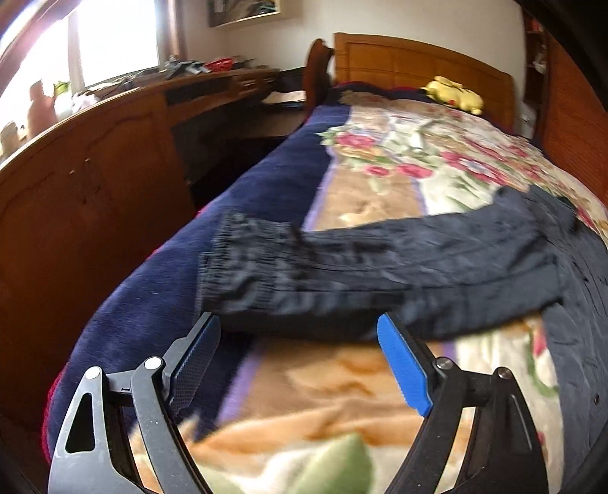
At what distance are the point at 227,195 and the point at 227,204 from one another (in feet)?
0.105

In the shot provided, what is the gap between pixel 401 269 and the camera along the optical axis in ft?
0.625

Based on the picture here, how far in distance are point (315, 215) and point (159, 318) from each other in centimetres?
19.8

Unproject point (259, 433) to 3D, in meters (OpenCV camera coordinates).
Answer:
(-0.023, 0.104, 0.108)

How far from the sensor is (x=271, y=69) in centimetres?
122.5

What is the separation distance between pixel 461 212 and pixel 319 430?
0.290 meters

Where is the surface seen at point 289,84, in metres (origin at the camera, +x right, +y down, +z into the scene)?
(-0.063, -1.114, 1.232)

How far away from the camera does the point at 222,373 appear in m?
0.136

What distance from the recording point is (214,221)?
0.249m

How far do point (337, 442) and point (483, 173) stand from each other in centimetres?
57.5

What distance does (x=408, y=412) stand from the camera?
11.6cm

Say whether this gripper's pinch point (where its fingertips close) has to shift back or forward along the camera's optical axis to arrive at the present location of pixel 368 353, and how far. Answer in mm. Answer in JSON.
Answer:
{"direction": "forward", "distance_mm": 21}

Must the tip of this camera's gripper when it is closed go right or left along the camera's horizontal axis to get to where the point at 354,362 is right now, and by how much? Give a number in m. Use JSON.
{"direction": "right", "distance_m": 0.038}

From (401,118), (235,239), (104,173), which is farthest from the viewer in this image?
(401,118)

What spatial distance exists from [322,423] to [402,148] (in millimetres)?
549

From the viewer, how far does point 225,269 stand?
15.2 cm

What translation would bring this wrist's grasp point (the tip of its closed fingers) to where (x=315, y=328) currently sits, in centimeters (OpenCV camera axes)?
(1.1, 1.3, 1.9)

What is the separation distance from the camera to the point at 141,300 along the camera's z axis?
154 millimetres

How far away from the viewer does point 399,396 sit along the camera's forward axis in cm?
12.6

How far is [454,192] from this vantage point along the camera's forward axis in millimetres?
319

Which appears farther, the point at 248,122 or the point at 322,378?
the point at 248,122

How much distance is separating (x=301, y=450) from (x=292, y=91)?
63.09 inches

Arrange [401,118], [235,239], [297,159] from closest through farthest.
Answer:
[235,239] → [297,159] → [401,118]

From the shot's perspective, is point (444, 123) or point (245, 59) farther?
point (245, 59)

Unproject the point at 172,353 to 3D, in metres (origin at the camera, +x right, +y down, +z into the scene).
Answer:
(-0.047, 0.036, 0.072)

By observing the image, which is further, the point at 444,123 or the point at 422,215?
the point at 444,123

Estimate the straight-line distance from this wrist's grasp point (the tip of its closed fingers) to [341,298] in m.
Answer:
0.038
